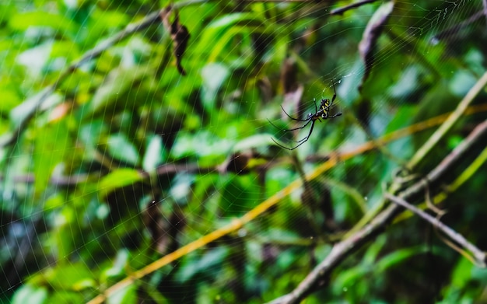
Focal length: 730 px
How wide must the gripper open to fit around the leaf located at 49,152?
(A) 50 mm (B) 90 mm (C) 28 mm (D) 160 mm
(A)

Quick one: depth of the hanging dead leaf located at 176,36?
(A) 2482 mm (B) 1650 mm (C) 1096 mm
(C)

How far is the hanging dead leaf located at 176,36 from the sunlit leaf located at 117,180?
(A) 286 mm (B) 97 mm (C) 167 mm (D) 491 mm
(A)

